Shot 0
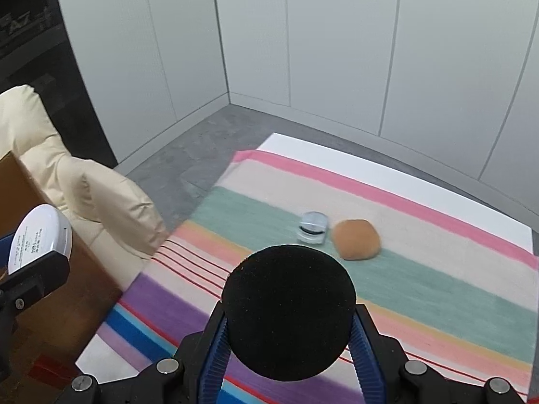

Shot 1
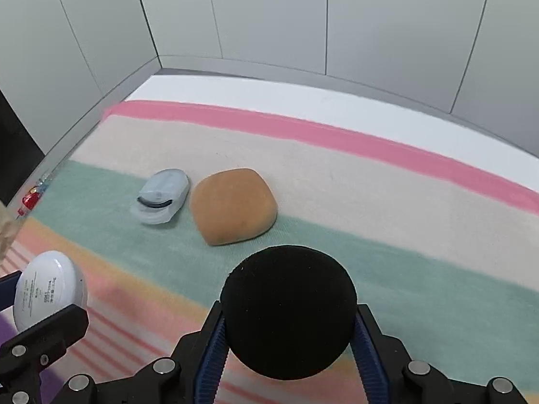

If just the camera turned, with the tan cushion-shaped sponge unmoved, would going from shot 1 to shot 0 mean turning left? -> yes
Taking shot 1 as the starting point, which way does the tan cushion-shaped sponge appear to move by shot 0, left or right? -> right
